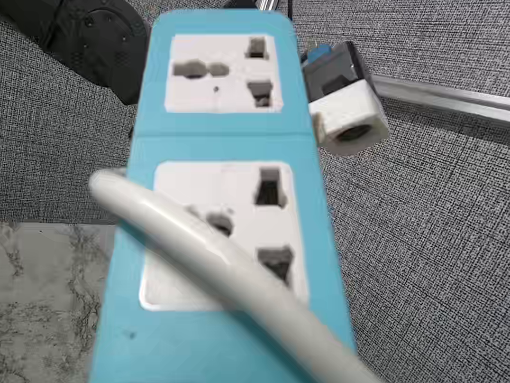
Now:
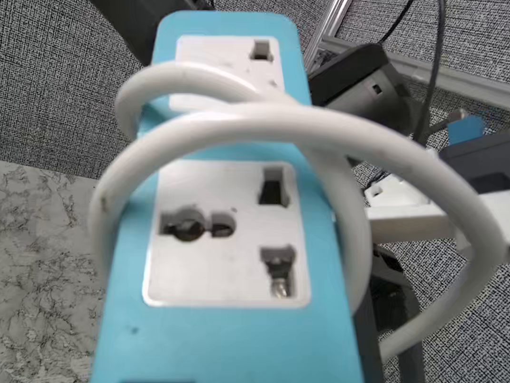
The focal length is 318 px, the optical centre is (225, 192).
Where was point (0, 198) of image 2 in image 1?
out of view
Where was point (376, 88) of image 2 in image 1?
hidden
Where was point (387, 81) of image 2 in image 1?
moved
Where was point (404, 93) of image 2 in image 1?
moved
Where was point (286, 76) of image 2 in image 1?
moved
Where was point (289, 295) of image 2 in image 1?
moved
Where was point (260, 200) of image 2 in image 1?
moved
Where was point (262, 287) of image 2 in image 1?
moved
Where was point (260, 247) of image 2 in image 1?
moved
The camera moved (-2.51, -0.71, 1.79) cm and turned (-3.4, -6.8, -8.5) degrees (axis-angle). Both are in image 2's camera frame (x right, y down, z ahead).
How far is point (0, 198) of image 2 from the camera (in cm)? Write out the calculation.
In image 1: out of view, so can't triangulate
Estimated depth: about 55.4 cm
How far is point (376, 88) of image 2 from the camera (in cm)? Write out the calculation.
In image 1: hidden, so can't triangulate
Estimated depth: about 19.1 cm
